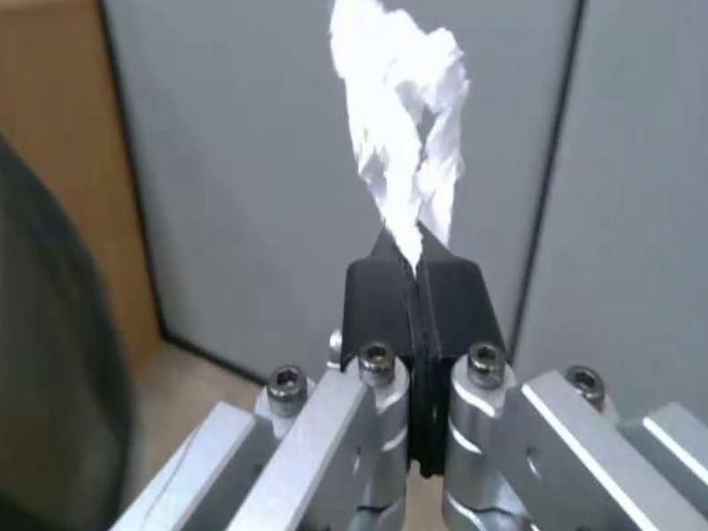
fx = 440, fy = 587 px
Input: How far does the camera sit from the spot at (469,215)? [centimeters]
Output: 46.6 cm
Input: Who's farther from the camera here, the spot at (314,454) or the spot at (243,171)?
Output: the spot at (243,171)
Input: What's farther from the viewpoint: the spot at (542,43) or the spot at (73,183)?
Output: the spot at (73,183)
